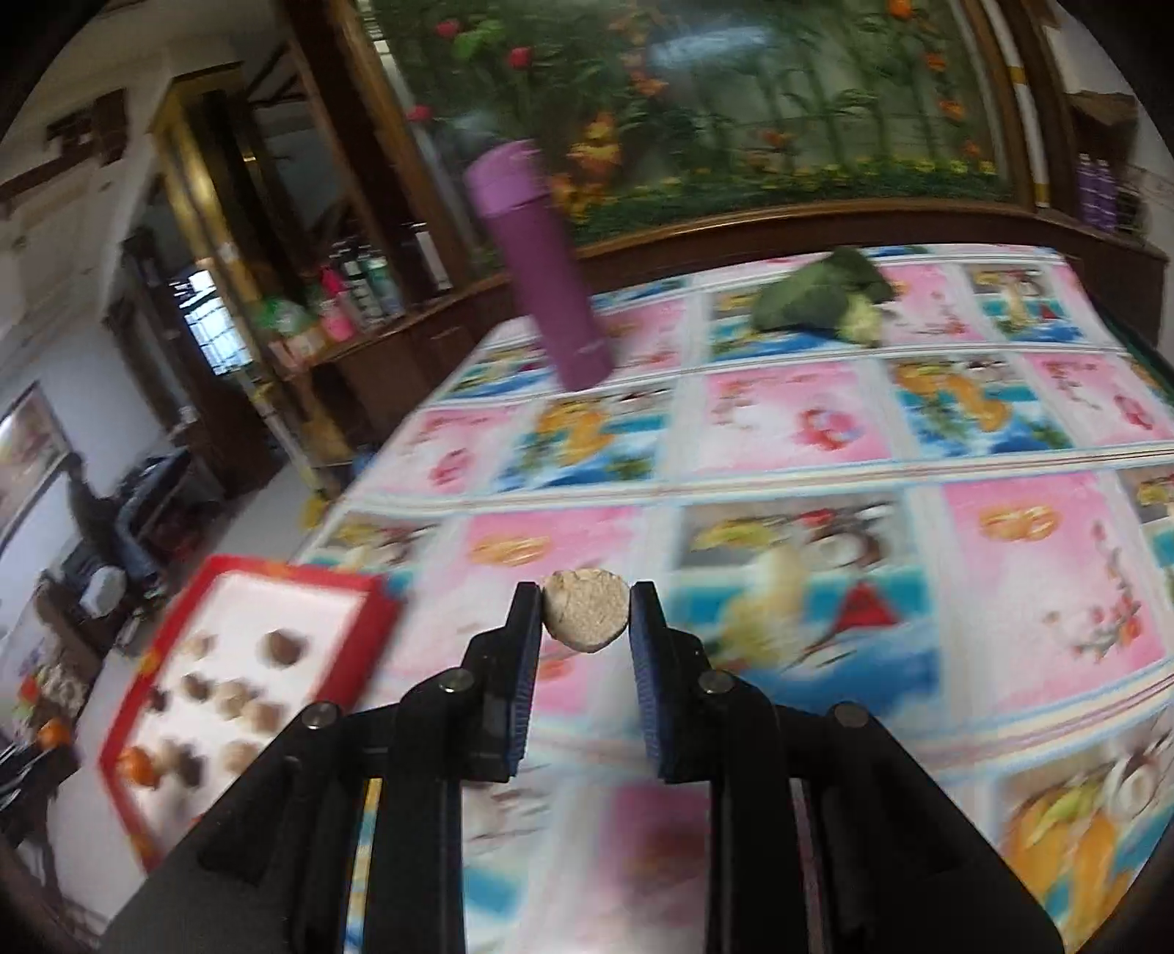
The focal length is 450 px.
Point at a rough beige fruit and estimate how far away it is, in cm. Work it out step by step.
Pixel: (585, 615)
Opposite edges: (585, 567), (585, 652)
Apparent size = 652 − 567 = 85 px
Real size ≈ 2.4 cm
Distance = focal length × real size ÷ apparent size = 450 × 2.4 ÷ 85 = 12.7 cm
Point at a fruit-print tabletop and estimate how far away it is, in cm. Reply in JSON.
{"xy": [808, 441], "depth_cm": 24.6}
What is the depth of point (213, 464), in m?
2.983
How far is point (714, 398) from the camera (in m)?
0.316
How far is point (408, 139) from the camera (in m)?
1.036
